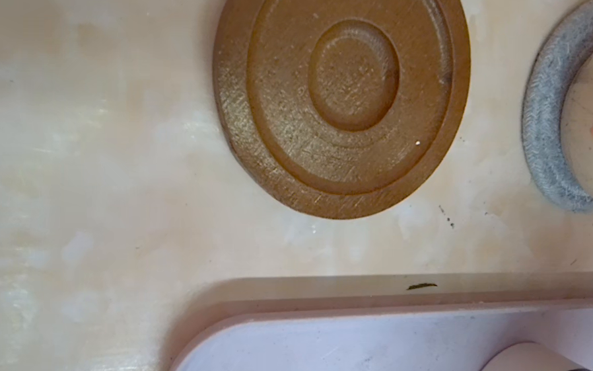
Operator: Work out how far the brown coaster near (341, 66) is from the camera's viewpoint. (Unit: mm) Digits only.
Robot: 180
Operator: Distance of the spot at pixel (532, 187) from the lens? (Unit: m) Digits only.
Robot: 0.229
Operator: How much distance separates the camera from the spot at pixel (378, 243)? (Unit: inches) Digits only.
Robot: 8.1
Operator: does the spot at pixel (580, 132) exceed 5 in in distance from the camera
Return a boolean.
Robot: true
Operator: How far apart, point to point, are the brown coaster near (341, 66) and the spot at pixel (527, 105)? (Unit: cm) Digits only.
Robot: 10.0
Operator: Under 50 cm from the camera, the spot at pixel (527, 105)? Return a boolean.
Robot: true
